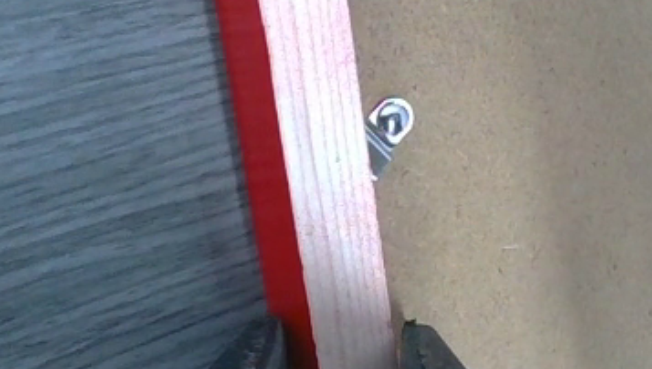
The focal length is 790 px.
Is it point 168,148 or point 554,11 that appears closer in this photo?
point 168,148

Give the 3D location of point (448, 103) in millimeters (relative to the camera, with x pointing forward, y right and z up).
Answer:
(156, 24, 16)

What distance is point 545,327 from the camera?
170 millimetres

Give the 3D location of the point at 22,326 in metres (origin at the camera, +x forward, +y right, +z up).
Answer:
(0.129, -0.049, -0.023)

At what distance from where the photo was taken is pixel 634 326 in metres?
0.18

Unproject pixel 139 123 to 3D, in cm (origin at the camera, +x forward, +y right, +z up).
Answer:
(13.5, -3.1, 1.0)

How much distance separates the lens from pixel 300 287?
0.457 feet

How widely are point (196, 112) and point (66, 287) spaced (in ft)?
0.12

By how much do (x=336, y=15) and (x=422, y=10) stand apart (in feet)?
0.07

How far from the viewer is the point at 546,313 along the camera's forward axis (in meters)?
0.17

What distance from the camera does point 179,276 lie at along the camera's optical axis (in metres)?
0.14

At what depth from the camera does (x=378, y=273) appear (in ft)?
0.48

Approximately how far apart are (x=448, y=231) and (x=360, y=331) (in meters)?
0.03

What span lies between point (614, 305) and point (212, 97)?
104mm

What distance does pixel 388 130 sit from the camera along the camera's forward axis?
0.494 ft

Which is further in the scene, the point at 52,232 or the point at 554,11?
the point at 554,11

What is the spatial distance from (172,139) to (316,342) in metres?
0.04

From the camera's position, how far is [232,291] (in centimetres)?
14.5

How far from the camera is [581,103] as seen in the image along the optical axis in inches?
6.75

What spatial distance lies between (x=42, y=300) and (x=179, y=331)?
0.080 ft
